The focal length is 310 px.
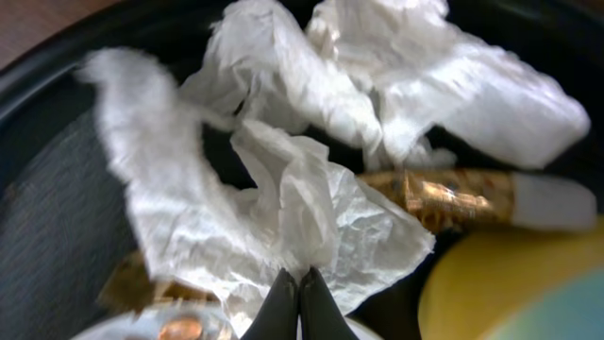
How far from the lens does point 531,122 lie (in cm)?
8.6

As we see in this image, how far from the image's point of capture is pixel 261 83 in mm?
98

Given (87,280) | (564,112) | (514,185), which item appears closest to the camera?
(564,112)

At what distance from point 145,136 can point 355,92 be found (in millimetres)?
67

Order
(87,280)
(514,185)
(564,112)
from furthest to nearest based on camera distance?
1. (87,280)
2. (514,185)
3. (564,112)

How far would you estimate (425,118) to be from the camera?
93 mm

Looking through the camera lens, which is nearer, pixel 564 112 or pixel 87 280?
pixel 564 112

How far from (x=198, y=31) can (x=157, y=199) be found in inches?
2.16

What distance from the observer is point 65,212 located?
0.386ft

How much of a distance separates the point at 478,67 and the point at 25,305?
0.193 meters

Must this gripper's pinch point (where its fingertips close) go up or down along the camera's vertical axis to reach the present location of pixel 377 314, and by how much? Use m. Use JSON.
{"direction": "down", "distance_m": 0.036}

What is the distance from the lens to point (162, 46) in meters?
0.095

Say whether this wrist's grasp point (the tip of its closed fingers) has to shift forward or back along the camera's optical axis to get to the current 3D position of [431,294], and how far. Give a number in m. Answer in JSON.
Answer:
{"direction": "forward", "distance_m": 0.037}

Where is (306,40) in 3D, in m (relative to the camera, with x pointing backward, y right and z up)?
(-0.087, 0.001, 0.037)

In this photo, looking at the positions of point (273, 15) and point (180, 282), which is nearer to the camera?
point (273, 15)

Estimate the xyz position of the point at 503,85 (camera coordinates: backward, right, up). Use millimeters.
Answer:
(-80, 53, 22)

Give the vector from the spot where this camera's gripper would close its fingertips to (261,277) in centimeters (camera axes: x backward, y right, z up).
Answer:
(-0.9, -1.3, -0.3)

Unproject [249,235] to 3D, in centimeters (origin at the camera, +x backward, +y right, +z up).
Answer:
(-10.3, -1.8, -2.2)

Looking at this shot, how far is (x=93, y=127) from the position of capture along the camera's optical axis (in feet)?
0.346

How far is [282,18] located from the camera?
83 millimetres

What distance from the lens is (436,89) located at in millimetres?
87

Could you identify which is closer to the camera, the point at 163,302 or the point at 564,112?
the point at 564,112

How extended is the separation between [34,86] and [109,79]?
21mm

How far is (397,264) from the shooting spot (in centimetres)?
11.1

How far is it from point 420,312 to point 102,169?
14.7cm

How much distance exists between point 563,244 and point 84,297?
18.9 centimetres

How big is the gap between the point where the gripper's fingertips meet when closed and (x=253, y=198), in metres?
0.032
